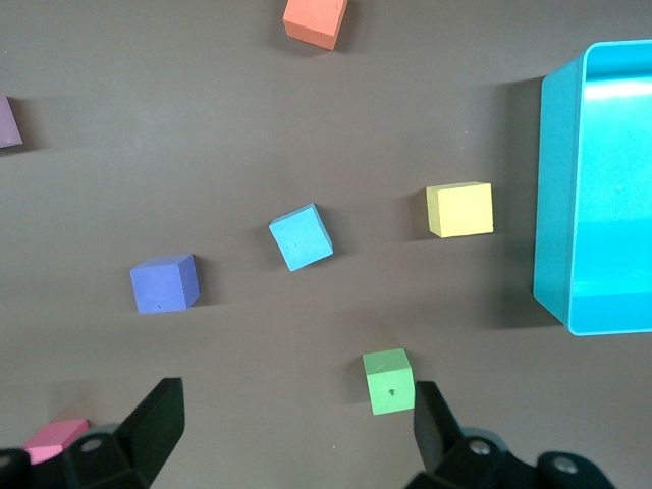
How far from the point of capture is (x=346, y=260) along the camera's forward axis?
0.541 metres

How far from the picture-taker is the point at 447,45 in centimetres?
48.9

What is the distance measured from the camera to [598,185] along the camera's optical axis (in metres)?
0.519

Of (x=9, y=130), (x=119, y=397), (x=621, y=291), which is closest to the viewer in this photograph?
(x=9, y=130)

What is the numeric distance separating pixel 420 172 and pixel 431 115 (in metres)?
0.073

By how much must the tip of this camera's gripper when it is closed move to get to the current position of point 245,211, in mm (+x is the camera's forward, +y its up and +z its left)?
(366, 106, 101)

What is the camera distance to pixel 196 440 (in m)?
0.595

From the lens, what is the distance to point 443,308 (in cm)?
55.3

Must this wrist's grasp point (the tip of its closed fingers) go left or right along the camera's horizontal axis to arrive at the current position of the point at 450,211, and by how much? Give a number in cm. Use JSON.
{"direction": "right", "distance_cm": 15.5}

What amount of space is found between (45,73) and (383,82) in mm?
431

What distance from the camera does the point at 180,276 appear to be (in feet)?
1.576

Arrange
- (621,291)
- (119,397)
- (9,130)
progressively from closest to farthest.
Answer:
(9,130) < (621,291) < (119,397)

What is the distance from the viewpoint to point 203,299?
553mm

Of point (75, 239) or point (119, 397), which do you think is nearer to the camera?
point (75, 239)

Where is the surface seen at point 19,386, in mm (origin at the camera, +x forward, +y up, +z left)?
(581, -209, 459)

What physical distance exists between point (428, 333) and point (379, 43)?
392 millimetres

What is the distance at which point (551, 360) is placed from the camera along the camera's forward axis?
0.568 meters

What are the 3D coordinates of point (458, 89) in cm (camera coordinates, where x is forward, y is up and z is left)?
(49.9, 20.0, -16.6)

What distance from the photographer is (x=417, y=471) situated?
0.603 m

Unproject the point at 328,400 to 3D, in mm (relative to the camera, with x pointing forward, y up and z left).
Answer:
(581, -229, 0)

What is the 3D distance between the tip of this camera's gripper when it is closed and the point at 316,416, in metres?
0.465

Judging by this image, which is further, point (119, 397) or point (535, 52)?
point (119, 397)

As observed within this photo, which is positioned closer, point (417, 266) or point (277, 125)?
point (277, 125)

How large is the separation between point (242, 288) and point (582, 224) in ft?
1.547

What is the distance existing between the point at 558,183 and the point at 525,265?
12.7 centimetres

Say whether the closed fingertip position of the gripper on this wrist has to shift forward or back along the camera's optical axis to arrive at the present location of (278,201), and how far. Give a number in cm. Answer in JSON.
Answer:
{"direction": "forward", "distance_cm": 36.3}

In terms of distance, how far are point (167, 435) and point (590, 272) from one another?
58.5 centimetres
